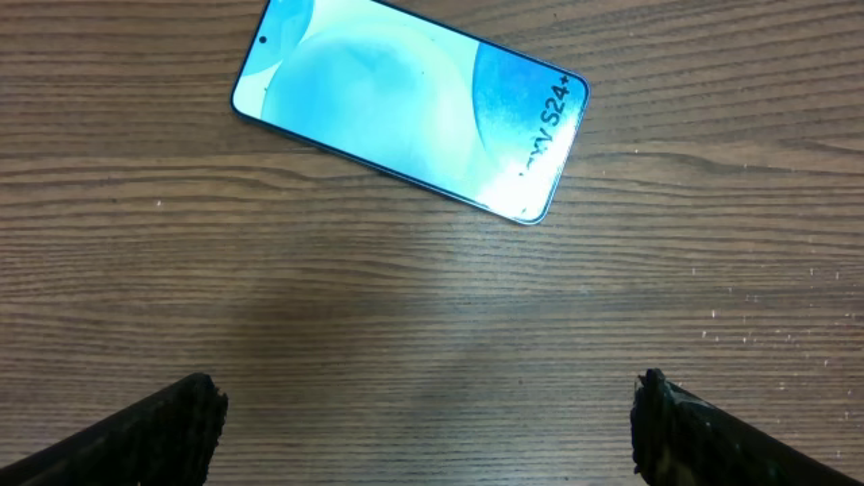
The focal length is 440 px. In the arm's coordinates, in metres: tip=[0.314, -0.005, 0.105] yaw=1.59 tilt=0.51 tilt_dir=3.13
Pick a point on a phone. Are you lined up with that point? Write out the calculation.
Phone: pixel (415, 99)
Going straight down, the gripper lands at: (426, 327)
Offset right in the image ≈ -0.007 m
Offset up in the image ≈ 0.106 m
Image right, in the arm's axes = (cos(yaw), sin(yaw)) = (cos(1.59), sin(1.59)) = (-0.019, 1.000)
Image up, in the arm's axes = (-sin(yaw), cos(yaw)) = (-1.000, -0.019)
Move = offset right × image right + offset up × image up = -0.007 × (-0.019, 1.000) + 0.106 × (-1.000, -0.019) = (-0.106, -0.009) m
Target = tip + move = (0.314, -0.005) + (-0.106, -0.009) = (0.208, -0.014) m
Distance to move = √((-0.106)² + (-0.009)²) = 0.106 m
Lined up (within 0.02 m)? 0.106 ≥ 0.02, so no
